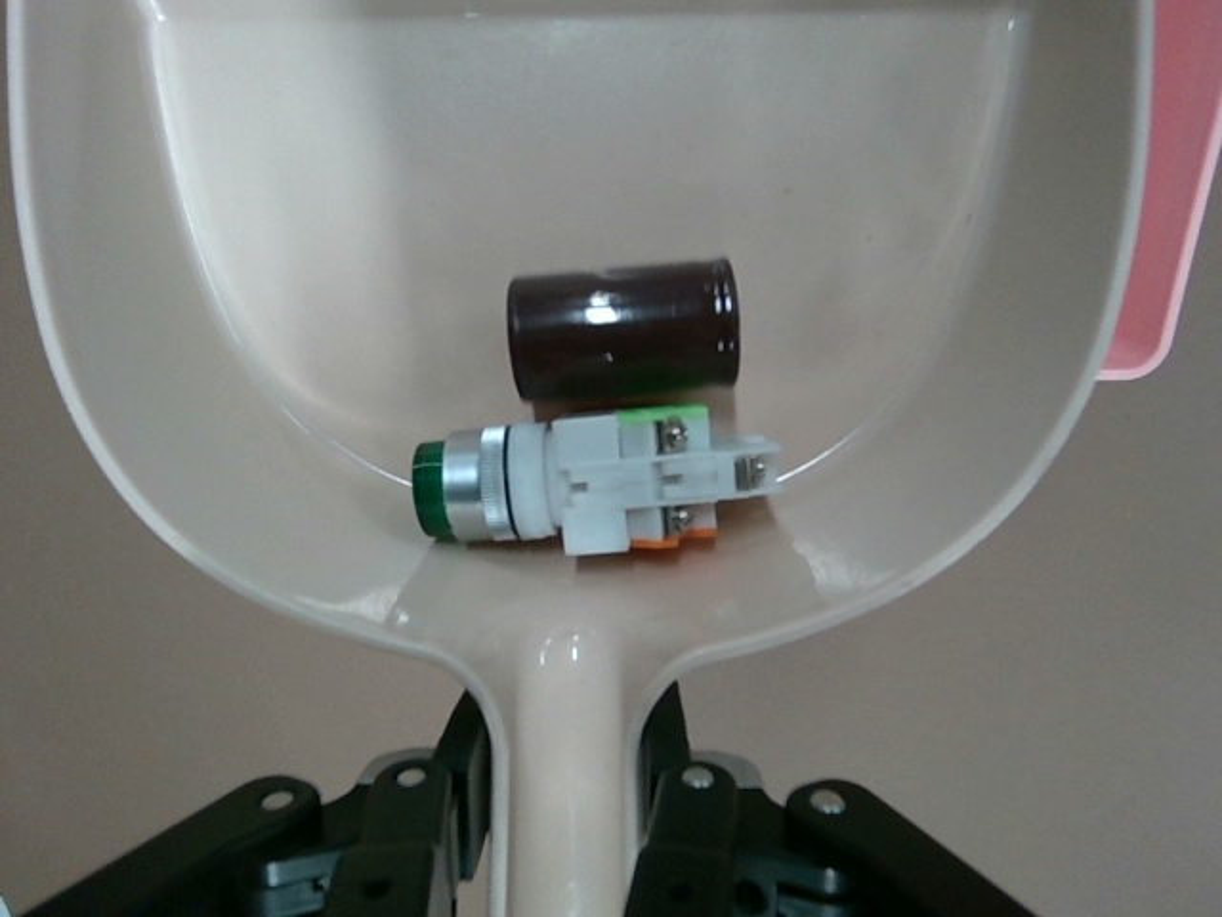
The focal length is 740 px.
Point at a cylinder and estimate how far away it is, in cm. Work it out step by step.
Position in the image: (625, 333)
Edge pixels: (511, 343), (737, 322)
Span in the image = √((737 − 511)² + (343 − 322)²) = 227 px
True span ≈ 5.6 cm
Distance = focal length × true span ÷ span in the image = 740 × 5.6 ÷ 227 = 18.3 cm
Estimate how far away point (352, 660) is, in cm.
40.8
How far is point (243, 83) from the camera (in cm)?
19.8
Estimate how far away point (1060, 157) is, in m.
0.17
